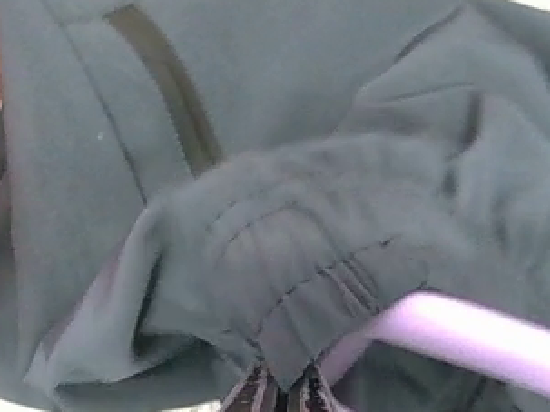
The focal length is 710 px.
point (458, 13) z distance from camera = 27.8 cm.
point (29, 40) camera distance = 23.1 cm.
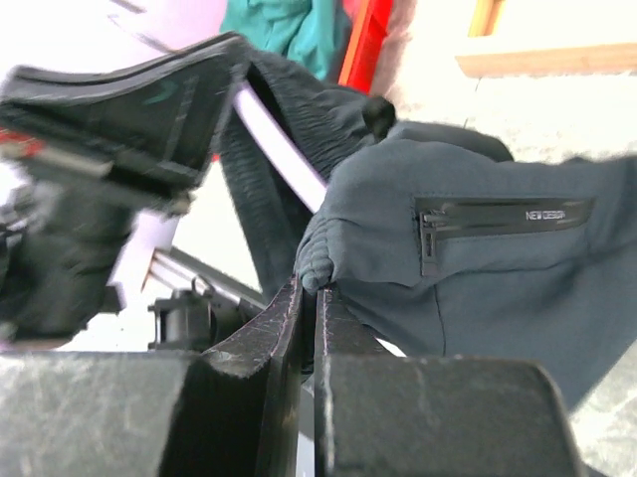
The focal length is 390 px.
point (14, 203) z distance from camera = 20.8 cm.
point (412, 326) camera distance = 16.4 cm.
